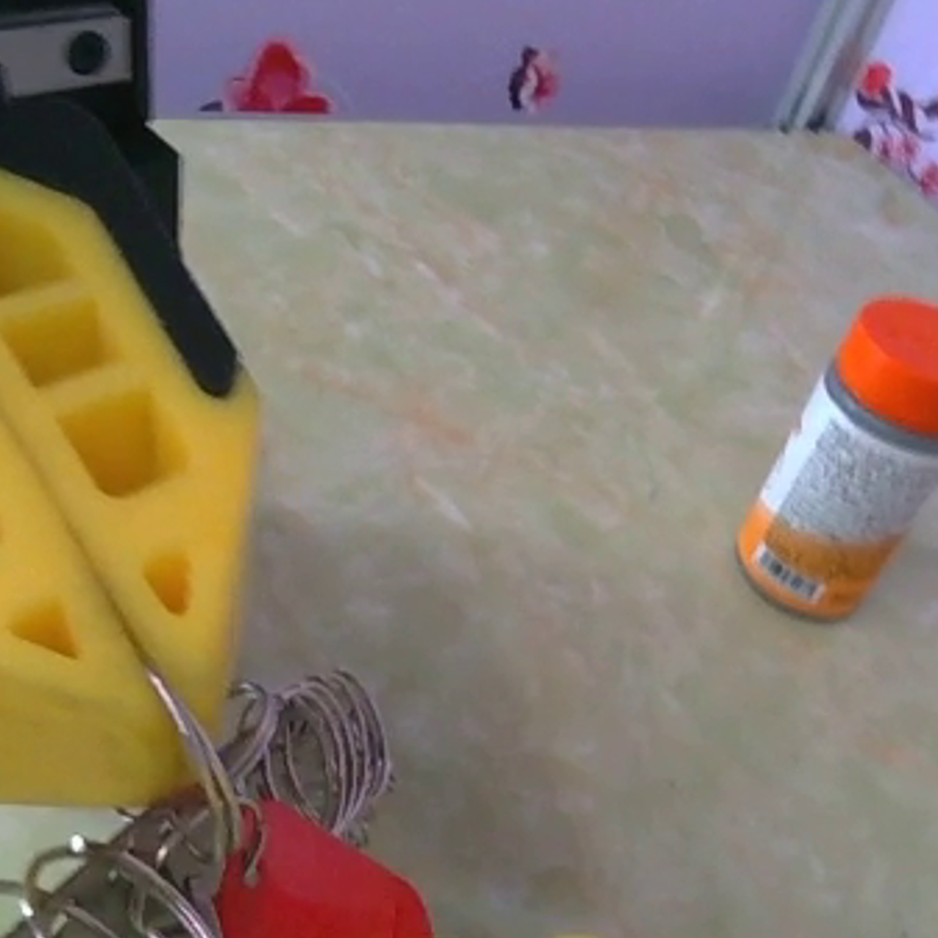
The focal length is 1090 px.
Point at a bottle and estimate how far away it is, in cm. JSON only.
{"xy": [914, 377], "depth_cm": 32.9}
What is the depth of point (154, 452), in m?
0.113
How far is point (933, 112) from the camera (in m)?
0.731
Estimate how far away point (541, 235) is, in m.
0.558
